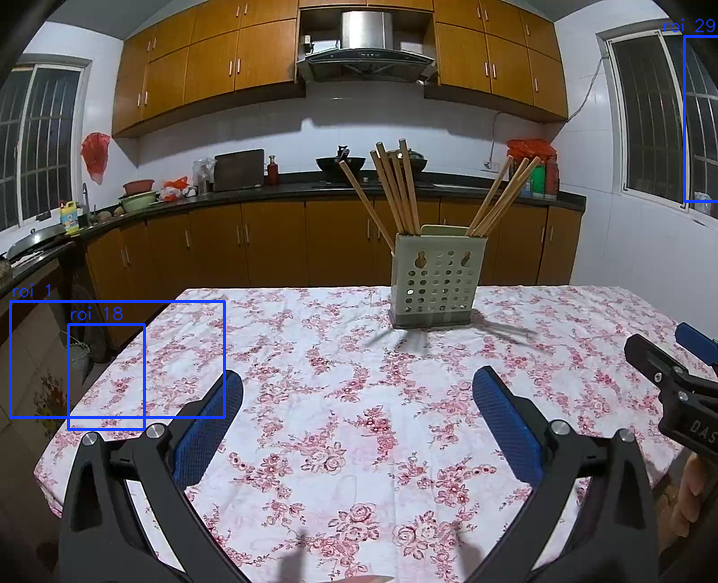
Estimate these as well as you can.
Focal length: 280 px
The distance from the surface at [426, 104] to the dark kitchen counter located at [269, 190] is one hundred thirty-two centimetres.
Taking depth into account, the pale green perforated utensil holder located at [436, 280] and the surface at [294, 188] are one hundred thirty-nine centimetres apart.
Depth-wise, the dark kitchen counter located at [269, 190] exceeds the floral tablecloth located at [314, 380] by one hundred twenty-four centimetres.
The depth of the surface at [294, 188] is one hundred fifty-four centimetres.
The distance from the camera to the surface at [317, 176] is one hundred eighty-eight centimetres.
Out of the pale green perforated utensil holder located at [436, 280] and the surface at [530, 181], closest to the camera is the pale green perforated utensil holder located at [436, 280].
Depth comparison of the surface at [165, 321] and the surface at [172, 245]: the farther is the surface at [172, 245].
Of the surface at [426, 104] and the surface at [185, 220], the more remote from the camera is the surface at [426, 104].
